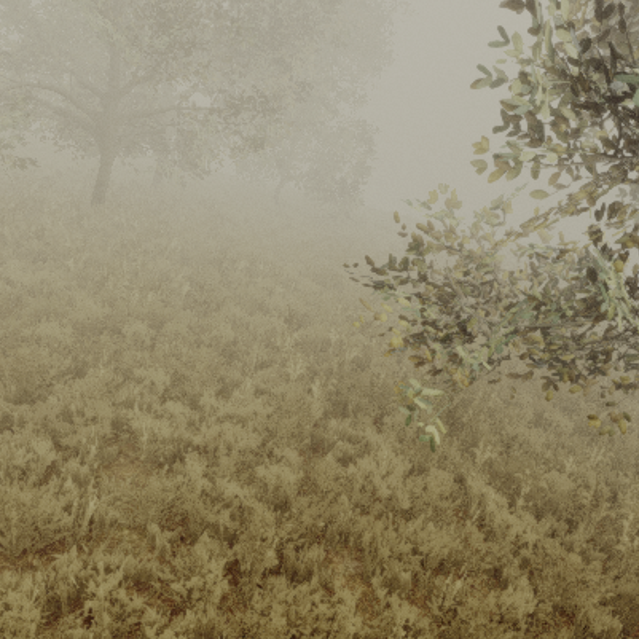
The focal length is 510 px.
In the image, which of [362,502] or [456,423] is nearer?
[362,502]

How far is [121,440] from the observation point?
6220 mm

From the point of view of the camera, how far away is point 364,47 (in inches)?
958

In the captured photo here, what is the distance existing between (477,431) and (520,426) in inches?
34.1

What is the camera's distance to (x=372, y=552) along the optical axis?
479 centimetres

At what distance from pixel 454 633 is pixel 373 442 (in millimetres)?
2755

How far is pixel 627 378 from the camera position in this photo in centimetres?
484

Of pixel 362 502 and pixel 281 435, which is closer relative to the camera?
pixel 362 502

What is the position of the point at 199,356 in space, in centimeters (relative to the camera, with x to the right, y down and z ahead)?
(-168, 53, 740)

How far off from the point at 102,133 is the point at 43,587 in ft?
45.5

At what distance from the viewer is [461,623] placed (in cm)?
456

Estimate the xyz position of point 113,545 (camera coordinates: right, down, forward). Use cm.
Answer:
(-184, 205, 474)

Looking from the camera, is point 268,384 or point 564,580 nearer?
point 564,580

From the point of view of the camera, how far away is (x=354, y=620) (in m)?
3.85

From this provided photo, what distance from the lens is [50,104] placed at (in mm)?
14941

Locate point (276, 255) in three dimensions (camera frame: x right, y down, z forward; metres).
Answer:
(-1.35, -2.06, 16.79)

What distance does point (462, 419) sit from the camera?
7519 mm

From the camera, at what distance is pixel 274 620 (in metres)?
3.54

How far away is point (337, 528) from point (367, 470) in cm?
76

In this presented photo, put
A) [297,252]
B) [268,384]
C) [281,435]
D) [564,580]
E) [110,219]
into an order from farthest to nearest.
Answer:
1. [297,252]
2. [110,219]
3. [268,384]
4. [281,435]
5. [564,580]

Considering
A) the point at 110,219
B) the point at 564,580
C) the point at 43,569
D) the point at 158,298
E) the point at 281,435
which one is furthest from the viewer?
the point at 110,219

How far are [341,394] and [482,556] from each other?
3291mm
